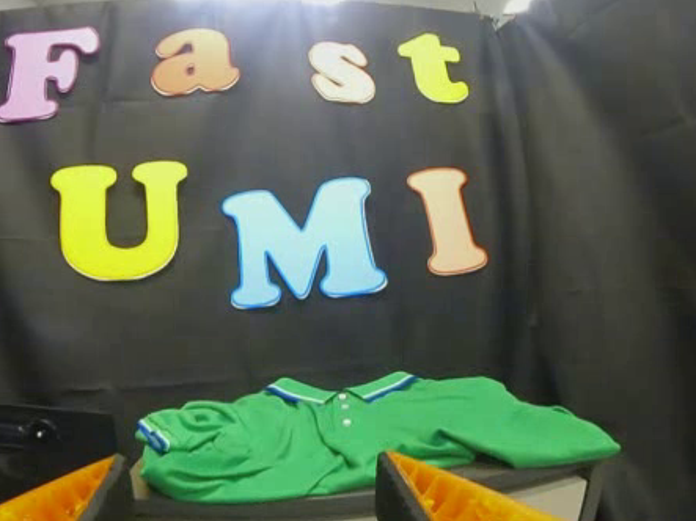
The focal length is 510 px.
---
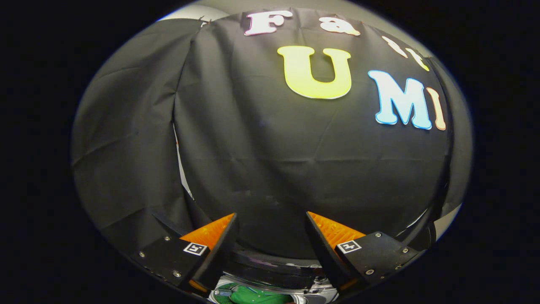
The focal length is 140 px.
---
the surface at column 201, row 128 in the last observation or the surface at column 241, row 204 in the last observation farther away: surface at column 241, row 204 in the last observation
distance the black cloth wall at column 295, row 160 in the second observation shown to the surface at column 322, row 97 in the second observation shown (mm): 306
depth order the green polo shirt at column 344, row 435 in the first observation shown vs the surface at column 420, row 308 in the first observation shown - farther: surface at column 420, row 308 in the first observation shown
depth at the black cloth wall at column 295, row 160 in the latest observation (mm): 526
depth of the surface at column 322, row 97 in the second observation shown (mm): 466
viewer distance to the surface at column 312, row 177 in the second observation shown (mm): 533
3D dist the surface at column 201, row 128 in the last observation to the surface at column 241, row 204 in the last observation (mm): 409
